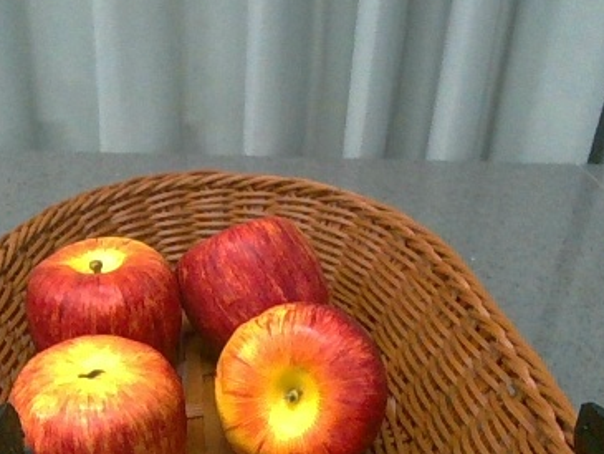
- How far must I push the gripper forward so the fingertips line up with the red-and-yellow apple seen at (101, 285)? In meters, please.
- 0.169 meters.
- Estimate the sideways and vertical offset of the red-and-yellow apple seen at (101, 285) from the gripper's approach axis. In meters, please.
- Left: 0.063 meters / down: 0.078 meters.
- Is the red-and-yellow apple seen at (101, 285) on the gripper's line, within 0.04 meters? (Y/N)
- N.
